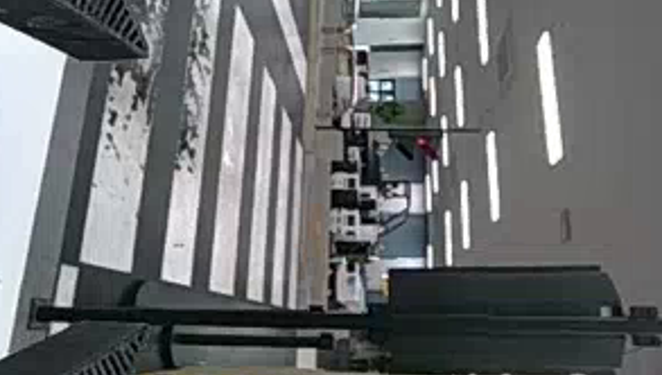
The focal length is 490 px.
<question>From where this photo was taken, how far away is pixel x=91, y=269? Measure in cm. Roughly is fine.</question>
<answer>It's roughly 195 centimeters from the lens.</answer>
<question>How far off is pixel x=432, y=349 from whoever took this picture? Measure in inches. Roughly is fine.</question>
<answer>It's 62 inches away.</answer>
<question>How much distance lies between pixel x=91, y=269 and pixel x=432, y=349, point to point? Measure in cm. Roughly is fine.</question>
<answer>Straight line: 135 centimeters.</answer>
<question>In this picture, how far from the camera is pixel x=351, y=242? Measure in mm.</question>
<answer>Its depth is about 10278 millimeters.</answer>
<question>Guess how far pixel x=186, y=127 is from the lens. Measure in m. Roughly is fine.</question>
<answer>About 2.89 meters.</answer>
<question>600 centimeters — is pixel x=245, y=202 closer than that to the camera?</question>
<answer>yes</answer>
